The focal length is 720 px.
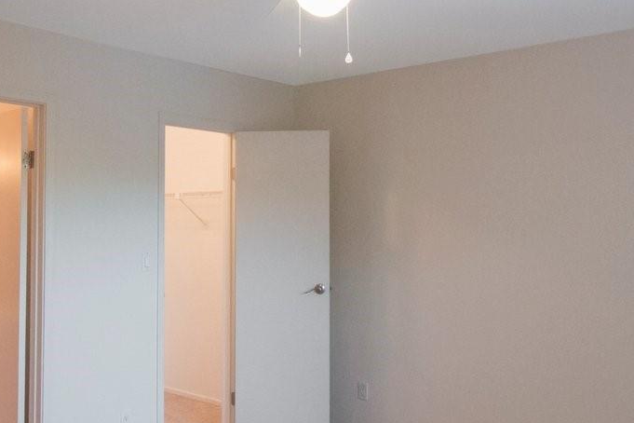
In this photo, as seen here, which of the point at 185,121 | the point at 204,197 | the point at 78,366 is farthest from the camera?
the point at 204,197

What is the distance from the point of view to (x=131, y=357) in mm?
3907

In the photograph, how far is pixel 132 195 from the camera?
3.92 metres

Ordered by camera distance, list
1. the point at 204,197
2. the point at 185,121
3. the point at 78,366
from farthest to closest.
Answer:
the point at 204,197 > the point at 185,121 > the point at 78,366

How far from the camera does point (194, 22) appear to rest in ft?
11.3

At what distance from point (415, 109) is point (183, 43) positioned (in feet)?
4.96

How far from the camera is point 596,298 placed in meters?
3.88

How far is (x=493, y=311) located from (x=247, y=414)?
64.9 inches

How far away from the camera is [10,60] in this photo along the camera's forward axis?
333 cm

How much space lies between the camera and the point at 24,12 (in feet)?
10.5

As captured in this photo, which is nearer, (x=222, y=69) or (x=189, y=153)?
(x=222, y=69)

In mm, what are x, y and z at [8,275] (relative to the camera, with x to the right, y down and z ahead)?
(-1599, 330, 3562)

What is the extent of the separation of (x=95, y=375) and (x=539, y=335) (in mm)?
2396

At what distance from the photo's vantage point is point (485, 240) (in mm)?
4236

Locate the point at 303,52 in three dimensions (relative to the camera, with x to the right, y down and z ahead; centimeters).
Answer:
(-10, -91, 413)

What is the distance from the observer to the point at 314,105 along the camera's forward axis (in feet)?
16.5

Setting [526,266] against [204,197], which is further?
[204,197]

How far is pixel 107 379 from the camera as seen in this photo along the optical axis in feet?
12.4

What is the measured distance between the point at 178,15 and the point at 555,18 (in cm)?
179

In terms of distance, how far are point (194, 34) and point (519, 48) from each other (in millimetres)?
1791

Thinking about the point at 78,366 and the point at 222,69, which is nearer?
the point at 78,366

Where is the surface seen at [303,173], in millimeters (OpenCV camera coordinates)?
(-101, -241, 4608)

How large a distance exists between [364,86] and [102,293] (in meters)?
2.16
